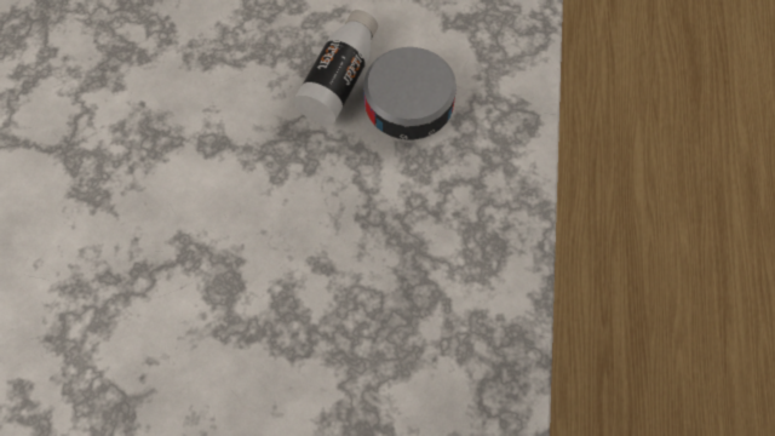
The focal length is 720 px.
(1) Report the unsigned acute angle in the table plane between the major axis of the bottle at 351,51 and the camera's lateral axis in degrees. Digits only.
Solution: 66
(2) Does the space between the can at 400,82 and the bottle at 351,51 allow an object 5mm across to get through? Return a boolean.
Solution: true
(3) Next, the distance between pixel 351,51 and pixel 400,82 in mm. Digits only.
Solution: 55
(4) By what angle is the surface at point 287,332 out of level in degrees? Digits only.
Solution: 0
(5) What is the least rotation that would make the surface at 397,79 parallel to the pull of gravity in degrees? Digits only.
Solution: 90
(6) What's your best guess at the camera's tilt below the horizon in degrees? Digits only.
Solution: 67
